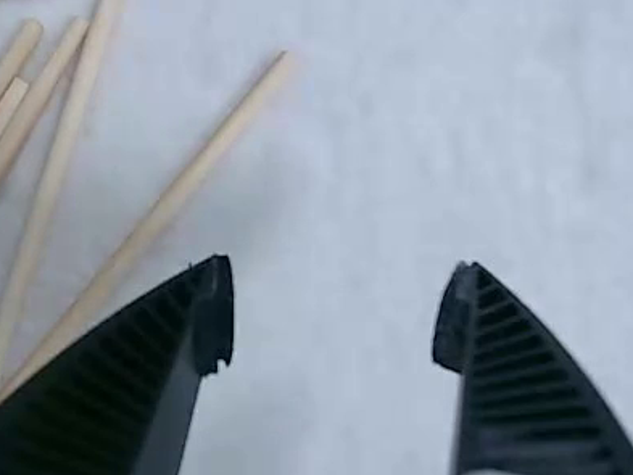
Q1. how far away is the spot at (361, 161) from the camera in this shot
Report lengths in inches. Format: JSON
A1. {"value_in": 7.9}

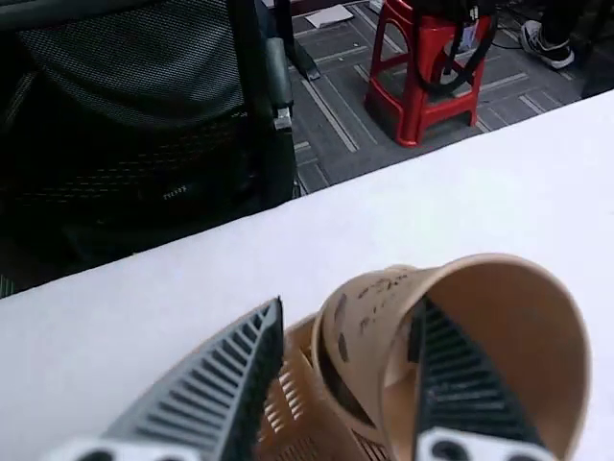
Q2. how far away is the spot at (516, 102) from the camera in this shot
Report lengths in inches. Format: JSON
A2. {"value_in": 58.4}

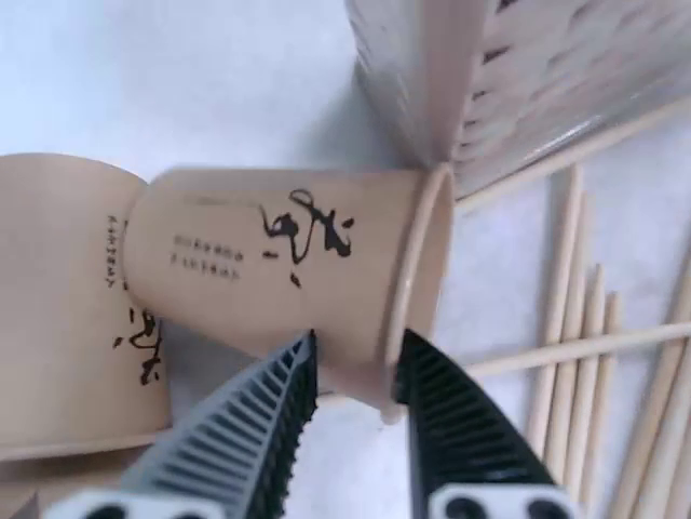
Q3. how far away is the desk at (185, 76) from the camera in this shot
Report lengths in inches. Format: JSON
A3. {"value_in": 7.3}

